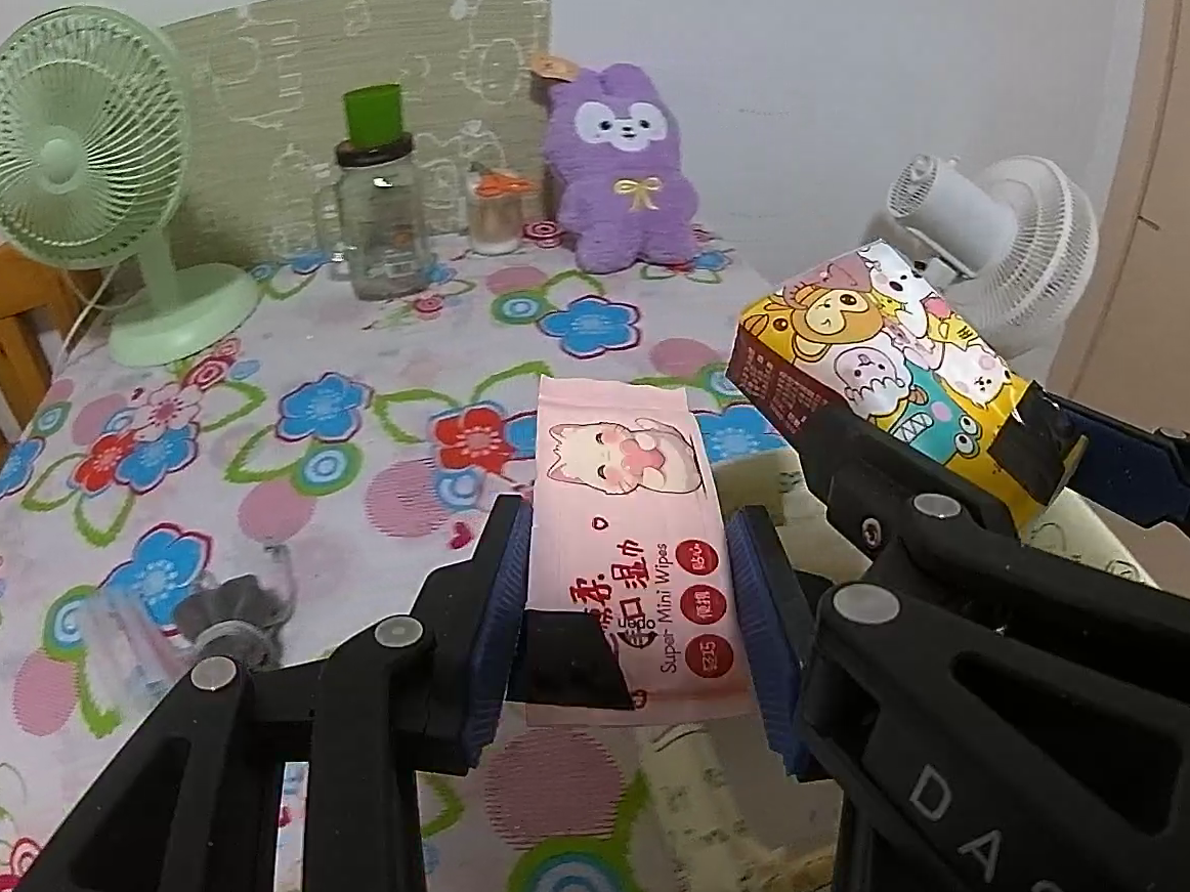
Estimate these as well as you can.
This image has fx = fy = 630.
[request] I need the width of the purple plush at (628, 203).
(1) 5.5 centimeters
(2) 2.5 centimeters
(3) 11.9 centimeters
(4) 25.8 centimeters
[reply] (3)
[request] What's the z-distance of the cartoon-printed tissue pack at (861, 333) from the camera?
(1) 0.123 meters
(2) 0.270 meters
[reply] (1)
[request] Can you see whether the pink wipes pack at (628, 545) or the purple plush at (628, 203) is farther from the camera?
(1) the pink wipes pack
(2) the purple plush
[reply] (2)
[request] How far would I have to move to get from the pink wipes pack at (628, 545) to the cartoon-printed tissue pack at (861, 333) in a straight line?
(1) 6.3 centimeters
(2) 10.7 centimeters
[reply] (1)
